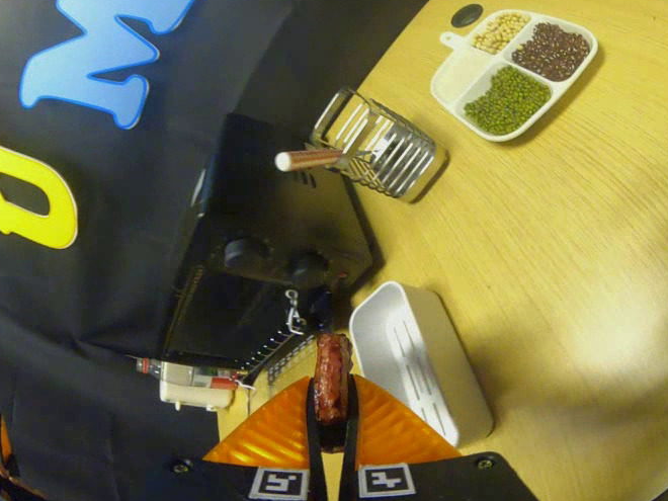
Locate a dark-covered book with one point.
There isn't a dark-covered book in this view.

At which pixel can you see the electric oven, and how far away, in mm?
[273, 276], 295 millimetres

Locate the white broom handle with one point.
The camera can't see the white broom handle from here.

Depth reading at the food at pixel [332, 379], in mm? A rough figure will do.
That's 113 millimetres.

